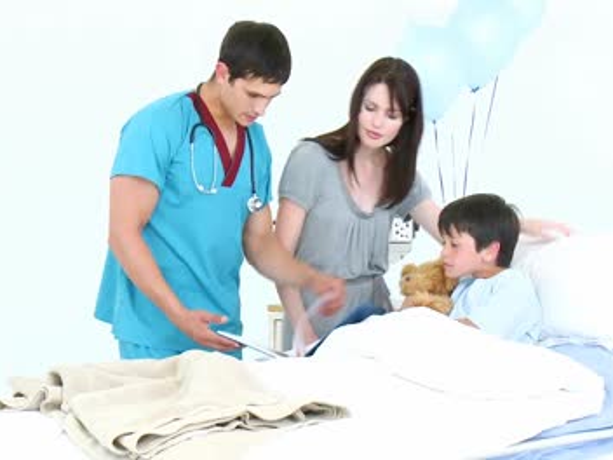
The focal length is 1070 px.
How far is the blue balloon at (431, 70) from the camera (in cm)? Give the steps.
Opposite edges: (409, 25), (443, 113)
True size ≈ 32.9 cm
Size in the image = √((443 - 409)² + (113 - 25)²) = 94 px
Distance from the camera = focal length · true size / size in the image = 1070 · 32.9 / 94 = 374.5 cm
